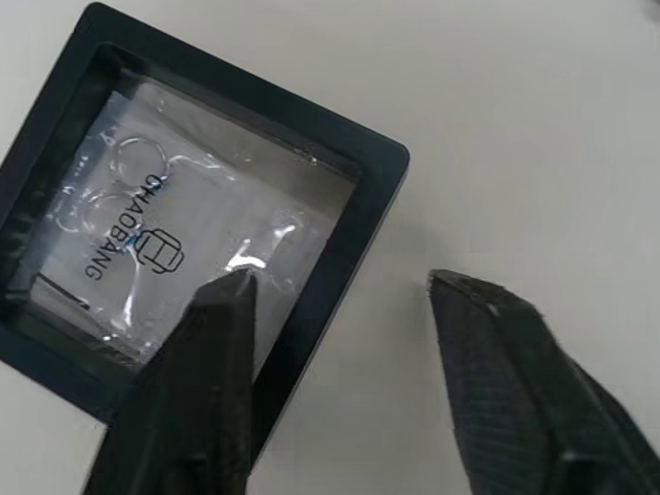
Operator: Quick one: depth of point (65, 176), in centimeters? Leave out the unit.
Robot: 10.9
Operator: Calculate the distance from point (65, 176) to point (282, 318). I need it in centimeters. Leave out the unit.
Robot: 5.4
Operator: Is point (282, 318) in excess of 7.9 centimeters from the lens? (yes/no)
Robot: Yes
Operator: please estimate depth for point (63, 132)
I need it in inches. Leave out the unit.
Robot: 4.1
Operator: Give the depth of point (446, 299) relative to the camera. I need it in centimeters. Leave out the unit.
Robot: 9.4
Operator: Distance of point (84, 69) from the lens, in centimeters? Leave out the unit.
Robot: 10.3
